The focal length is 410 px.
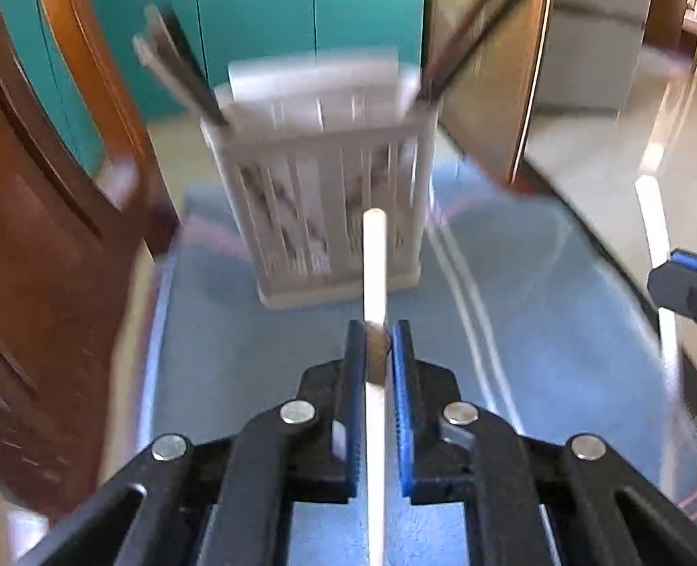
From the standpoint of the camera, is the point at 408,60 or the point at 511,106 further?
the point at 408,60

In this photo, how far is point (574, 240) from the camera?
0.335 m

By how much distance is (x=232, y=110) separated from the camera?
25.7 centimetres

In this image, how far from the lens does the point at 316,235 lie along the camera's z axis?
267mm

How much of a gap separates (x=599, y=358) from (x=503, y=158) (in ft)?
2.924

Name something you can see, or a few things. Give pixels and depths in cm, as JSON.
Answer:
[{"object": "utensil basket", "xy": [326, 196], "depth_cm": 24.4}]

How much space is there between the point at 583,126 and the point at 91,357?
1.916 metres

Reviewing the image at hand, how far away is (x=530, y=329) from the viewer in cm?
29.1

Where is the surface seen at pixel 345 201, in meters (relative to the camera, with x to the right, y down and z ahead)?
(-0.002, -0.050, 0.249)

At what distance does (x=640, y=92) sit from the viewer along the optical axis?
6.480 feet

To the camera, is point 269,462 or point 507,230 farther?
point 507,230

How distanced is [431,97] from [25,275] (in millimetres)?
239

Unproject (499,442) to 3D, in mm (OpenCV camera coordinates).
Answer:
(27, 30, 69)

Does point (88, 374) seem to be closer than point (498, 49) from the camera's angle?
Yes

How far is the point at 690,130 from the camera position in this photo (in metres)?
1.724

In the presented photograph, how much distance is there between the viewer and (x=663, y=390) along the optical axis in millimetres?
236

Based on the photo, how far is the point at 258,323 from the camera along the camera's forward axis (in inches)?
12.50

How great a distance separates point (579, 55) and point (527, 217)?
4.976ft
